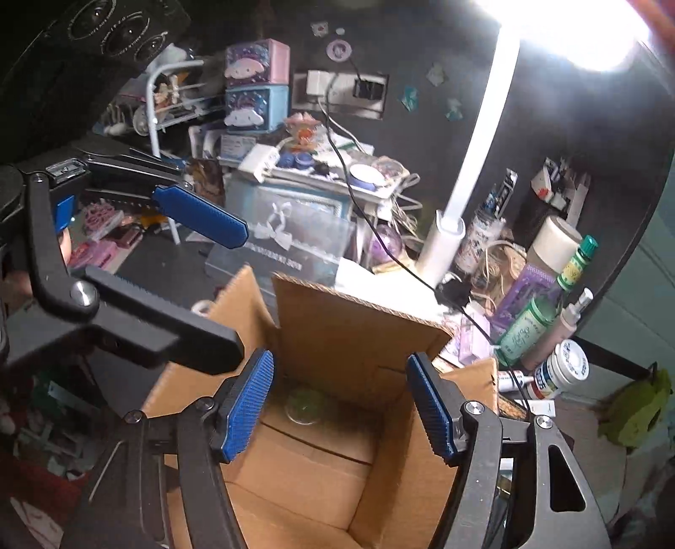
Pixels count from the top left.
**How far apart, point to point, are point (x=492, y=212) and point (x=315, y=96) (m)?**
0.42

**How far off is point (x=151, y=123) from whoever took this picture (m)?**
0.29

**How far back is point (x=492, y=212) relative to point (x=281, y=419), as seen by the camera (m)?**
0.13

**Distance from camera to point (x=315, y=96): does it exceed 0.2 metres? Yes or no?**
yes

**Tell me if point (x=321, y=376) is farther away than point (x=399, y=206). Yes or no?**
no

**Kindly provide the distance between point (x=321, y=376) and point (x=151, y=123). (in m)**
0.47

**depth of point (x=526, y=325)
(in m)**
0.28

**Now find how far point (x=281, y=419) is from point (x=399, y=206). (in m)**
0.43

